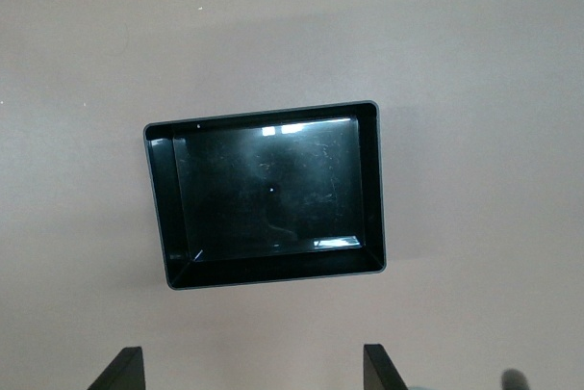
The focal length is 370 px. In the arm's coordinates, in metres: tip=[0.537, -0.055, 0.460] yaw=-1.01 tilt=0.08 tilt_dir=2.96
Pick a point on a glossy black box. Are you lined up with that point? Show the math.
Glossy black box: pixel (268, 196)
Going straight down, the gripper lands at: (284, 204)
Offset right in the picture ≈ -0.024 m
Offset up in the picture ≈ 0.012 m
Picture right, in the arm's axes = (cos(yaw), sin(yaw)) = (cos(-1.01), sin(-1.01)) = (0.532, -0.847)
Picture up, in the arm's axes = (-sin(yaw), cos(yaw)) = (0.847, 0.532)
Move = offset right * picture right + offset up * picture up = -0.024 * (0.532, -0.847) + 0.012 * (0.847, 0.532) = (-0.003, 0.027) m
Goal = tip + move = (0.537, -0.055) + (-0.003, 0.027) = (0.534, -0.028) m
Length of the move = sqrt((-0.003)^2 + 0.027^2) = 0.027 m
Lined up (within 0.02 m)? 0.027 >= 0.02, so no
